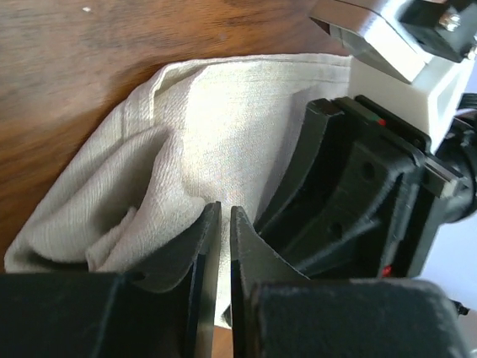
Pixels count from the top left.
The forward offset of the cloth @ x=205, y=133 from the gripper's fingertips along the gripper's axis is 1 inch.
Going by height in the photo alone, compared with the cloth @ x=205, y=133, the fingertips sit lower.
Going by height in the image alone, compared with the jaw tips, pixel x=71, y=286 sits lower.
